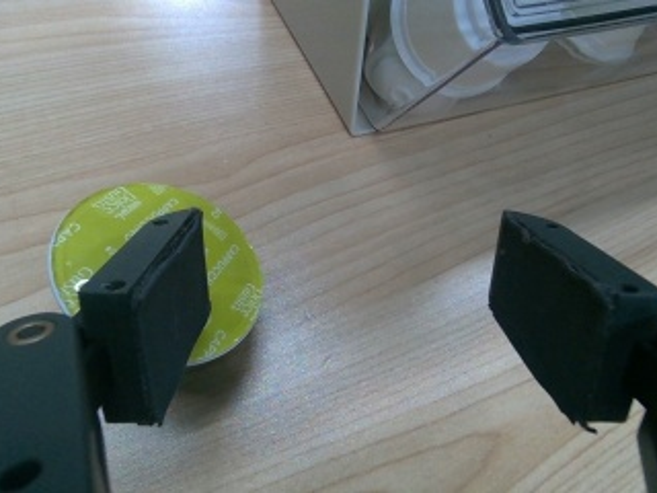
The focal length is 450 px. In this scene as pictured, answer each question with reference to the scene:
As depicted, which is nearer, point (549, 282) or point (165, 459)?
point (549, 282)

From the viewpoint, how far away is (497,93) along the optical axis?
0.688ft

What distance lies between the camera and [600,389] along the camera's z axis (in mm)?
73

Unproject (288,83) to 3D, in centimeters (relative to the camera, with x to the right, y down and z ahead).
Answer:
(-1.8, -7.5, 20.4)

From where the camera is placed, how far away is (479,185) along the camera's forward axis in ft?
0.616

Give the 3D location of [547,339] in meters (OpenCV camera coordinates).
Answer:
(0.041, 0.018, 0.085)

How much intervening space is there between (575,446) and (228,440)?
10.5cm

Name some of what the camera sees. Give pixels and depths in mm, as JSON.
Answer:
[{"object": "bench", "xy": [380, 409], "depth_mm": 135}, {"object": "green-lidded coffee capsule", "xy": [230, 272], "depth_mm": 124}]

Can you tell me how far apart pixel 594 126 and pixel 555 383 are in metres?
0.183

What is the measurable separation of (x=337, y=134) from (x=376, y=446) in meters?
0.124

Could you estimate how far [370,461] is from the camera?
0.418 ft

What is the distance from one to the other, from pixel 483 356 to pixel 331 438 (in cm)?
5.8

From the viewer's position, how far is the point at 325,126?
19.3 centimetres

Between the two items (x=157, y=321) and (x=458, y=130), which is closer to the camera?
(x=157, y=321)

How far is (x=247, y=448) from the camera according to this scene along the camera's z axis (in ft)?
0.408

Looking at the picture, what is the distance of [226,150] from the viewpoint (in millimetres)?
178

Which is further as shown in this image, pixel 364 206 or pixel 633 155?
pixel 633 155

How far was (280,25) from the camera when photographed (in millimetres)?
225
